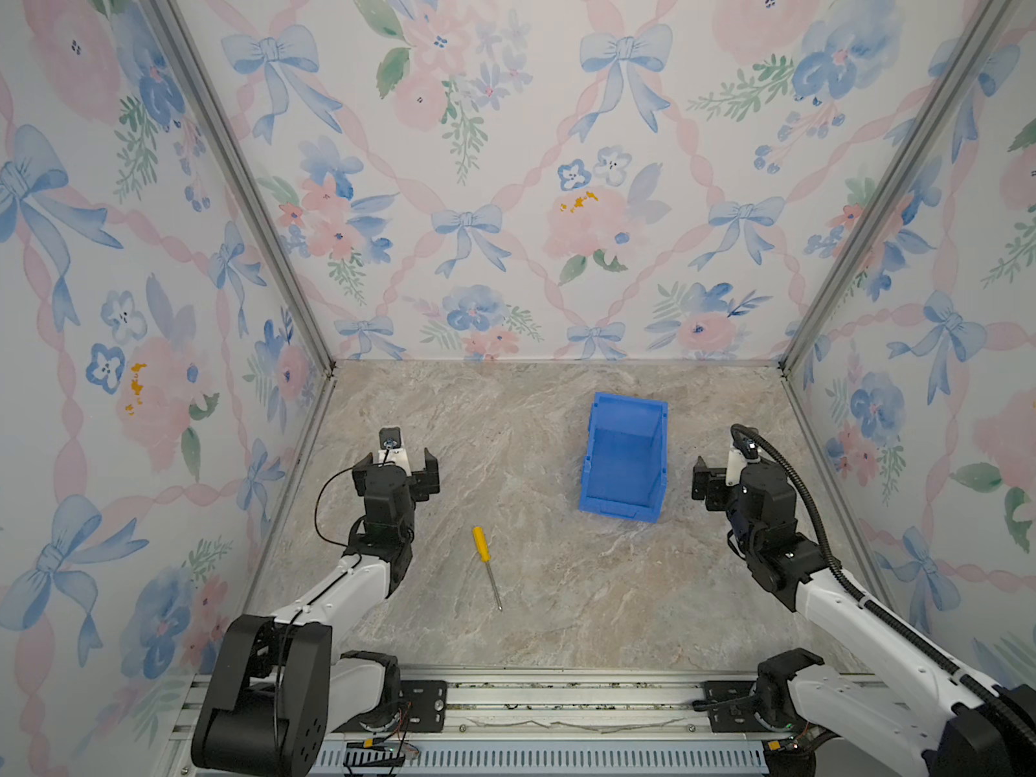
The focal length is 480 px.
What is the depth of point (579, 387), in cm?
117.9
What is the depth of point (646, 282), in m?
1.08
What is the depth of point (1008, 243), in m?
0.69
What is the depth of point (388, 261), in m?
1.04
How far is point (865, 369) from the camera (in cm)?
98.9
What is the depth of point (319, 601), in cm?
50.9
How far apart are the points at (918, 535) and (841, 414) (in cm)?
30.4
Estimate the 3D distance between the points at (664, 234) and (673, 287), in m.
0.14
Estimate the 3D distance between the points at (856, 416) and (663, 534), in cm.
48.7
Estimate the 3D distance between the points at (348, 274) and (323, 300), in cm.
10.0
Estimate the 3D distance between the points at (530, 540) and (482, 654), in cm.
21.6
